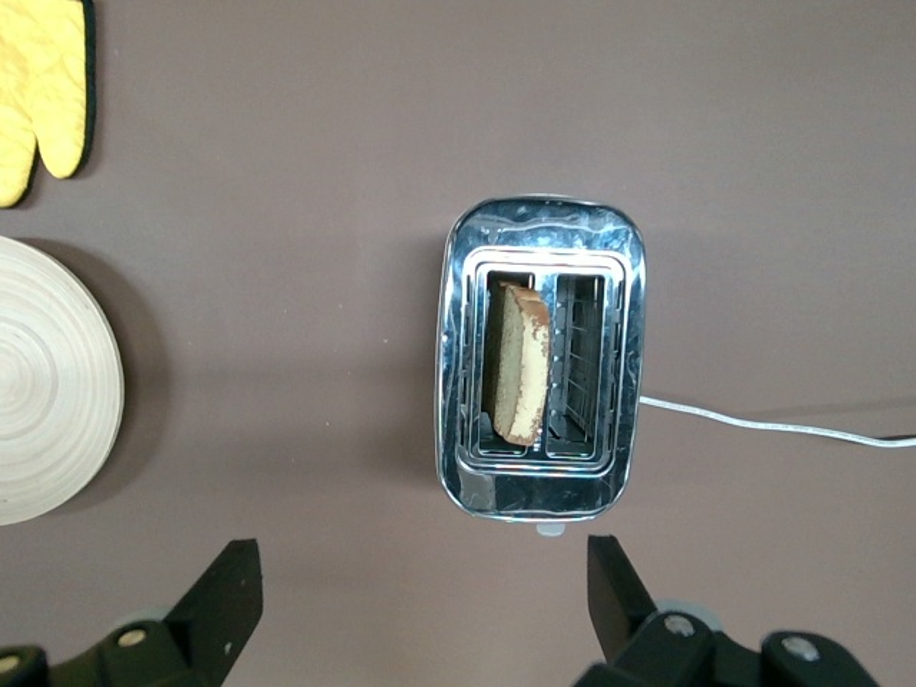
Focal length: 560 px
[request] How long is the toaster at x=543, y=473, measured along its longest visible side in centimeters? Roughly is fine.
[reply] Roughly 25 centimeters
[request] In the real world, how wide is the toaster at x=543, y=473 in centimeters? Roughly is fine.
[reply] Roughly 15 centimeters
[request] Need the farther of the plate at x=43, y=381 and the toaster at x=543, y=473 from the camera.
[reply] The plate
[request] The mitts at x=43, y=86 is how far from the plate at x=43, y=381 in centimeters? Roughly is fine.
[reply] Roughly 30 centimeters
